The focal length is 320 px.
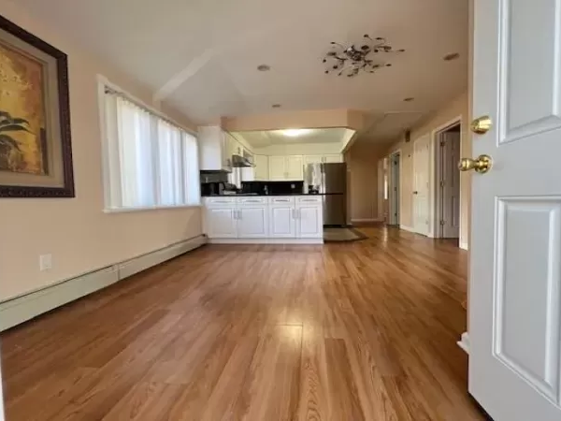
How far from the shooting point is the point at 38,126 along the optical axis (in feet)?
7.06

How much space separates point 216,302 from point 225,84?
272 centimetres

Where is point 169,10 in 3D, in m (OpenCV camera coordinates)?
(-0.80, -1.43, 2.27)

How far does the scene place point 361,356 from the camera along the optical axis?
4.70 ft

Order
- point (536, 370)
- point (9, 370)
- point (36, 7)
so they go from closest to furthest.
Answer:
1. point (536, 370)
2. point (9, 370)
3. point (36, 7)

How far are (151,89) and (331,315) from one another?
125 inches

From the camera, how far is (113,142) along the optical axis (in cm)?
297

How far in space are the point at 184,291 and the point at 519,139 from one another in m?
2.37

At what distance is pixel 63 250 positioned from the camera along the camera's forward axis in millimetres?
2311

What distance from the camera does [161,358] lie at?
146 centimetres

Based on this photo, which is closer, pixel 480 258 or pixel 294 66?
pixel 480 258

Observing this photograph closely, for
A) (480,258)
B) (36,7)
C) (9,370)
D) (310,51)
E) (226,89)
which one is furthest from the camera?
(226,89)

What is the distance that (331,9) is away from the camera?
238 cm

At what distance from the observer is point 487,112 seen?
989 mm

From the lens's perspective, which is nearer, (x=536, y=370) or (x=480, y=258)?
(x=536, y=370)

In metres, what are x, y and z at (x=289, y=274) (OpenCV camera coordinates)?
(0.08, 0.61, 3.03)

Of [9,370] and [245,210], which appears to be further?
[245,210]

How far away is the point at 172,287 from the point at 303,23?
2.42 m

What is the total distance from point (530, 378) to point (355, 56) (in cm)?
302

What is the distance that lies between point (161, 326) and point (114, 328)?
0.26 metres

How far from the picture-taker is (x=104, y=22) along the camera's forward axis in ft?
7.66

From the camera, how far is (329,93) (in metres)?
4.25

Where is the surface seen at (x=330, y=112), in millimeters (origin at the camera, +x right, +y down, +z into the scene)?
(806, -1579, 5113)
